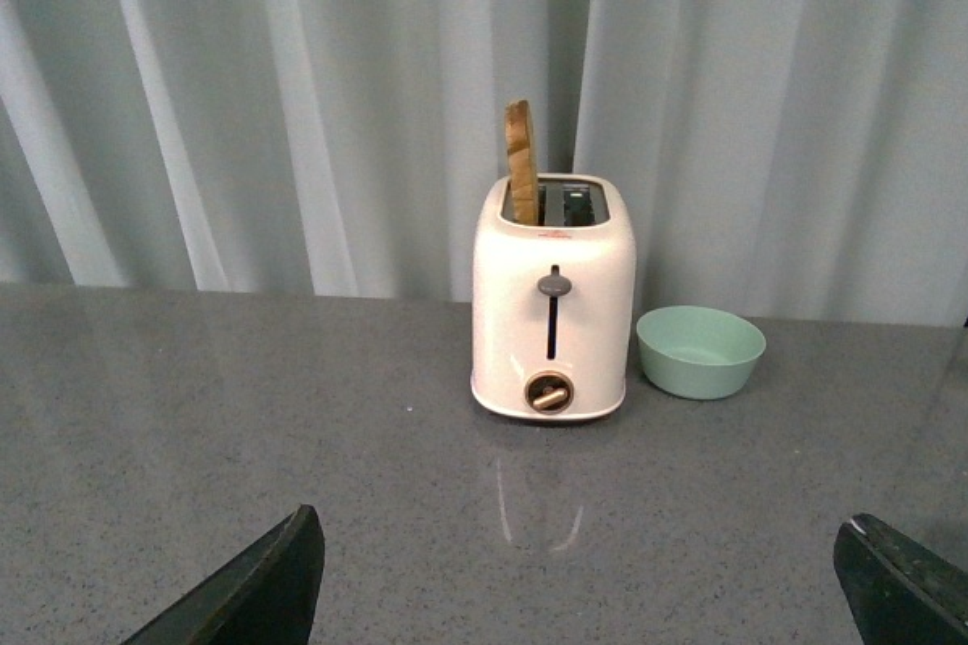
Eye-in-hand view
if the hand moves 80 centimeters straight ahead, does it still fall short of the toaster at <555, 283>

no

